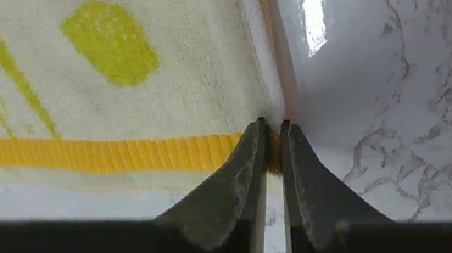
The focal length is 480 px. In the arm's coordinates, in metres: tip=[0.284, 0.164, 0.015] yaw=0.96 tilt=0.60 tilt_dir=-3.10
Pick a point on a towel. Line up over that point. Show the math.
Towel: at (81, 23)
Where the gripper would land: (276, 131)
Error right in the image ≈ -0.072 m
Error up in the image ≈ 0.028 m
Image right, in the arm's axes = (cos(yaw), sin(yaw)) = (cos(0.96), sin(0.96)) = (0.574, 0.819)
Image up, in the arm's axes = (-sin(yaw), cos(yaw)) = (-0.819, 0.574)
Move = error right * image right + error up * image up = -0.072 * (0.574, 0.819) + 0.028 * (-0.819, 0.574) = (-0.064, -0.043) m
New position = tip + move = (0.284, 0.164) + (-0.064, -0.043) = (0.220, 0.121) m
Length of the move = sqrt((-0.064)^2 + (-0.043)^2) = 0.077 m
Lined up before the move (within 0.02 m)? 0.077 >= 0.02, so no
